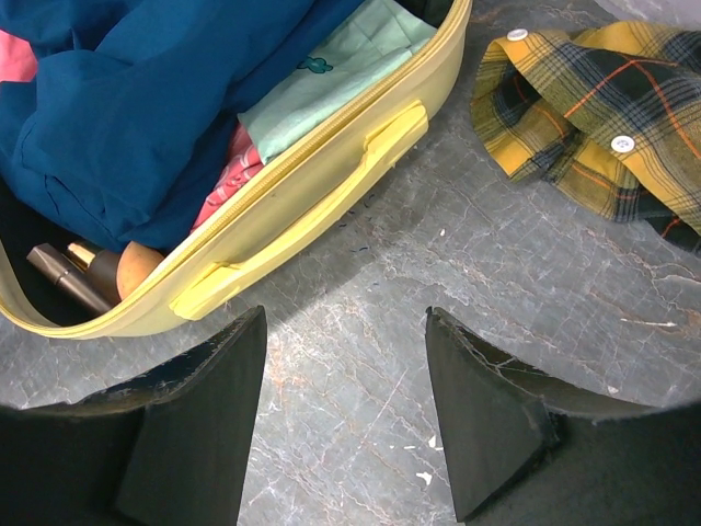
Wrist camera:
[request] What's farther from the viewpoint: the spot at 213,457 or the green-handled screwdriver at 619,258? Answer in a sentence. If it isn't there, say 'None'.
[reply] None
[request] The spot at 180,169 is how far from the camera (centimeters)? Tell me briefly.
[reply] Roughly 25.5 cm from the viewpoint.
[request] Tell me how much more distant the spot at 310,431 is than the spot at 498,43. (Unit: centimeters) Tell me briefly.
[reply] About 5.2 cm.
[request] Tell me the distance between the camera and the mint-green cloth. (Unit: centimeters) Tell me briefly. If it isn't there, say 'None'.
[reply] 30.0 cm.
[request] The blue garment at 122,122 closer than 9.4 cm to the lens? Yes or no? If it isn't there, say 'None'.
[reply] no
